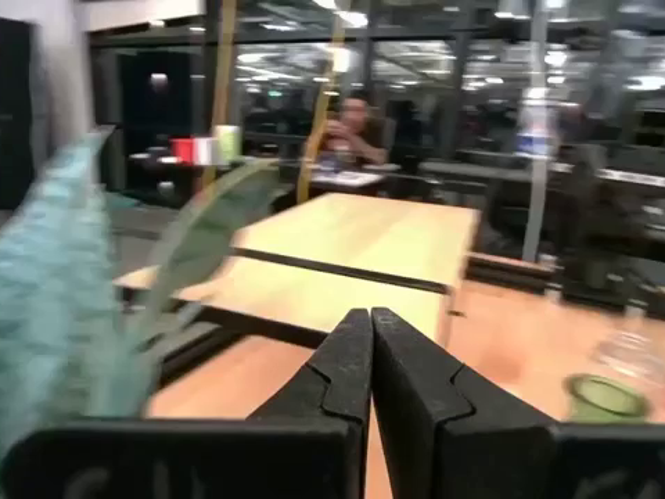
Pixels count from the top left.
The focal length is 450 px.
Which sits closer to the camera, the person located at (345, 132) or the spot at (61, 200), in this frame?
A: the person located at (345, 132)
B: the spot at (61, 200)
B
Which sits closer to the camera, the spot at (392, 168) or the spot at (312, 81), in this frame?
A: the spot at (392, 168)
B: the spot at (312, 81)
A
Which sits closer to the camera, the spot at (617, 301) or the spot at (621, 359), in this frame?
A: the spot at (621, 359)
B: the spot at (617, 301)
A
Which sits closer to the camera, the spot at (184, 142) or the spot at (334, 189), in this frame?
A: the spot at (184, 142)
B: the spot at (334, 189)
B
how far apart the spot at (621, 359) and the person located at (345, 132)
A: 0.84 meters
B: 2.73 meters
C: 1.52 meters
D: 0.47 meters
B
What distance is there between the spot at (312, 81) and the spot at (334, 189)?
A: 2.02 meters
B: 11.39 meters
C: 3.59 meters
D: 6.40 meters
A
